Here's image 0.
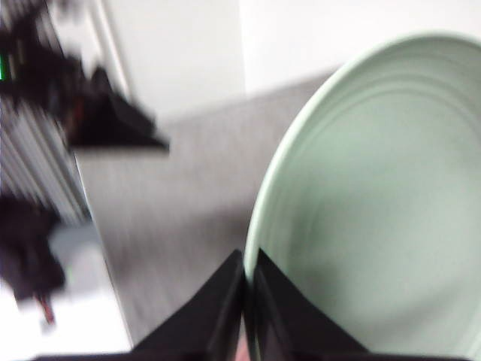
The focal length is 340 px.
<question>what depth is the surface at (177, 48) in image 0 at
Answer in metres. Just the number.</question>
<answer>1.411</answer>
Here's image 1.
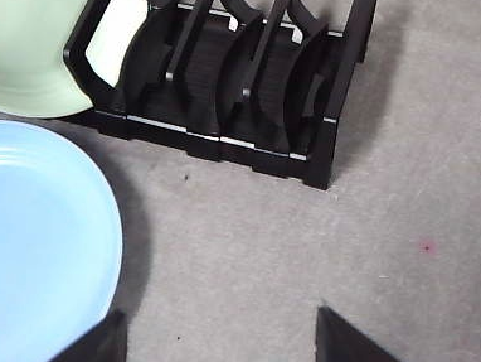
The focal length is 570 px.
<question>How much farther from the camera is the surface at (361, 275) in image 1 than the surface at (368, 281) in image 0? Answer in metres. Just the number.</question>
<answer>0.178</answer>
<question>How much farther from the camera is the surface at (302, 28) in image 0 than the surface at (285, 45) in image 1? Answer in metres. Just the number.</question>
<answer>0.731</answer>
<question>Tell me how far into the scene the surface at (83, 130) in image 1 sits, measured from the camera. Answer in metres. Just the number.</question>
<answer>0.405</answer>
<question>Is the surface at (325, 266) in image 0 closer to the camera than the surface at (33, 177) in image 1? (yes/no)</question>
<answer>yes</answer>
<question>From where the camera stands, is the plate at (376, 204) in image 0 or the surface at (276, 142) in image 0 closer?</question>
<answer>plate at (376, 204) in image 0</answer>
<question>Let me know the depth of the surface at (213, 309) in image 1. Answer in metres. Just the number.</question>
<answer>0.339</answer>
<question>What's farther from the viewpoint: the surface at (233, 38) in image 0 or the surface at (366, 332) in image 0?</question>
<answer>surface at (233, 38) in image 0</answer>
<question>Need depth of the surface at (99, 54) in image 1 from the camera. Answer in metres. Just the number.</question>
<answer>0.389</answer>
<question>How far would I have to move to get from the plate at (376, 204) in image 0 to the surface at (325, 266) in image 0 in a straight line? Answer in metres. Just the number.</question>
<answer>0.037</answer>
